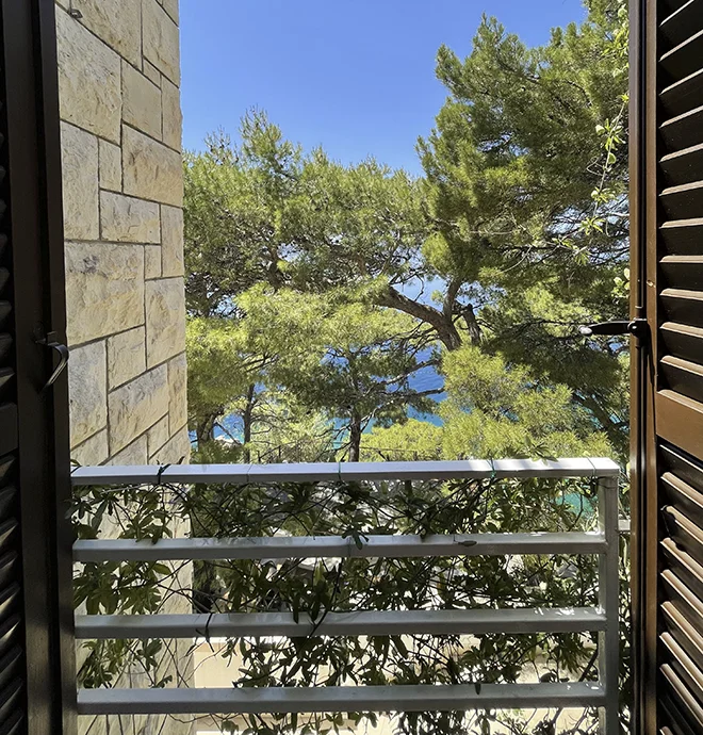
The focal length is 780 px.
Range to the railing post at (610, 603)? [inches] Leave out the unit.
66.6
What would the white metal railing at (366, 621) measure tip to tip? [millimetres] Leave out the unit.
1178
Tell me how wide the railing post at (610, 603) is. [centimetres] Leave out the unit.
4.2
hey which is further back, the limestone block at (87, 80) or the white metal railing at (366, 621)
limestone block
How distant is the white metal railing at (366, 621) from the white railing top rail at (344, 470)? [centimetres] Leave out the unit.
32.8
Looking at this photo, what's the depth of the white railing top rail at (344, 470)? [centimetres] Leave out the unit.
170.8
